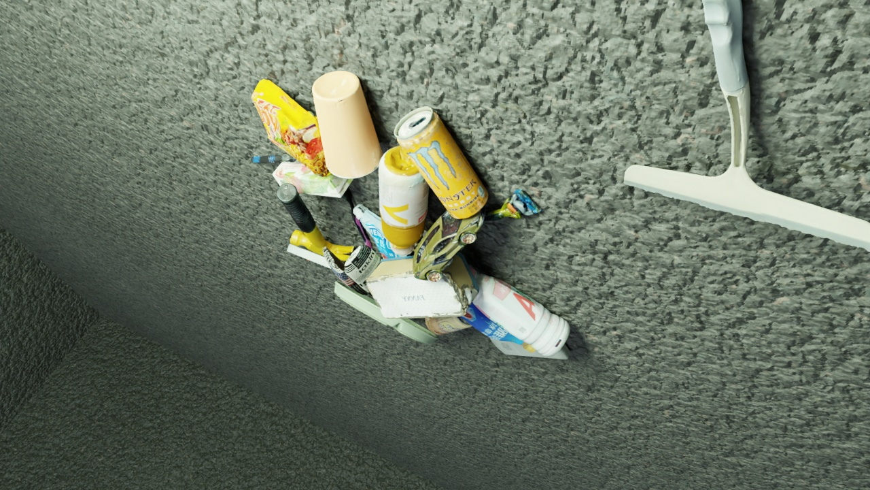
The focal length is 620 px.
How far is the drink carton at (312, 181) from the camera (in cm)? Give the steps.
Opposite edges: (275, 168), (344, 192)
True span across the line of sight ≈ 11.2 cm
Span in pixels = √((344 - 275)² + (192 - 168)²) = 73 px
Depth = focal length · true span / span in pixels = 620 · 11.2 / 73 = 95.1 cm
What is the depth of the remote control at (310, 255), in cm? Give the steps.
Opposite edges: (287, 247), (327, 263)
True span across the line of sight ≈ 8.5 cm
Span in pixels = √((327 - 287)² + (263 - 247)²) = 43 px
Depth = focal length · true span / span in pixels = 620 · 8.5 / 43 = 122.6 cm
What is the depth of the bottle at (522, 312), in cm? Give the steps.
Opposite edges: (472, 301), (566, 358)
True span across the line of sight ≈ 17.6 cm
Span in pixels = √((566 - 472)² + (358 - 301)²) = 110 px
Depth = focal length · true span / span in pixels = 620 · 17.6 / 110 = 99.2 cm
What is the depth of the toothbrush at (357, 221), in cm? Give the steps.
Opposite edges: (345, 191), (369, 247)
True span across the line of sight ≈ 10.4 cm
Span in pixels = √((369 - 345)² + (247 - 191)²) = 61 px
Depth = focal length · true span / span in pixels = 620 · 10.4 / 61 = 105.7 cm
